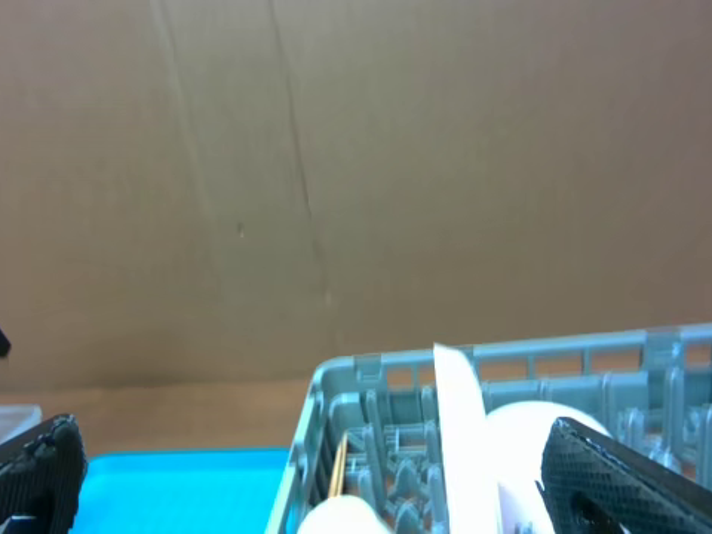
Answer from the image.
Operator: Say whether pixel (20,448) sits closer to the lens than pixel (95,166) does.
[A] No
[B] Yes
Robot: B
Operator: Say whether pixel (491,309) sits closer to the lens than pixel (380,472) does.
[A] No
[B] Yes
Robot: A
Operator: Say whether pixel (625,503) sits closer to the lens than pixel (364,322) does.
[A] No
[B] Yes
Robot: B
